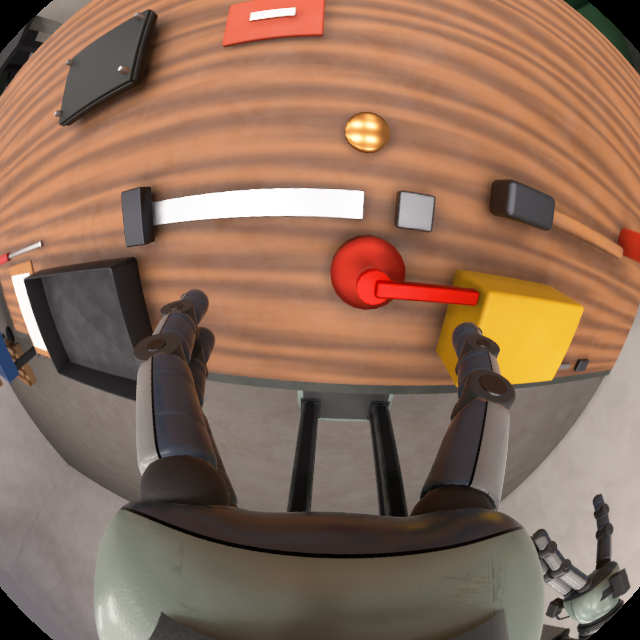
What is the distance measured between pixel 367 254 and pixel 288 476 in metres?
2.405

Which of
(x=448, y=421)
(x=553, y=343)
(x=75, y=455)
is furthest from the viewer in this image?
(x=75, y=455)

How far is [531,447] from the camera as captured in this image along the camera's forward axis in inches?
74.55

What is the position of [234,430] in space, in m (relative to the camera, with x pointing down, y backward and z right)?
(0.870, -1.770, -0.673)

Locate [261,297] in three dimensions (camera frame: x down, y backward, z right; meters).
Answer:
(-0.030, -0.330, -0.078)

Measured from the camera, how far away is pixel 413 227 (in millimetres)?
259

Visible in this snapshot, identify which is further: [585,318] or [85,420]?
[85,420]

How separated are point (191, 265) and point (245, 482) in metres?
2.695

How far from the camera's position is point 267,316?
342 mm

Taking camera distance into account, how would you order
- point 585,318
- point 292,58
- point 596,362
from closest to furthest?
point 292,58, point 585,318, point 596,362

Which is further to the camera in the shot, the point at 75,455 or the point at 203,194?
the point at 75,455

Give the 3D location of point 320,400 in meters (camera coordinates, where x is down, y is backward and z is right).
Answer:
(0.396, -1.193, 0.002)

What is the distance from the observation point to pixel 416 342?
0.349m

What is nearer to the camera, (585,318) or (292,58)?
(292,58)

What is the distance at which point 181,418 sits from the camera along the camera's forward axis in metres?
0.047

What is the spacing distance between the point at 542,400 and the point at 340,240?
97.35 inches

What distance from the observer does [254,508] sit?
2.605 meters

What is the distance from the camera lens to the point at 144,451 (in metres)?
0.037

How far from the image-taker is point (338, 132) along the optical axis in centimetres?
23.1

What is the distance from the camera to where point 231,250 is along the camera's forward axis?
302 millimetres

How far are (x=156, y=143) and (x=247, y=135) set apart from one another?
139 millimetres

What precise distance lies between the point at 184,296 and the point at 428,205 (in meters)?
0.261

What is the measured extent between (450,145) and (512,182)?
8.7 centimetres
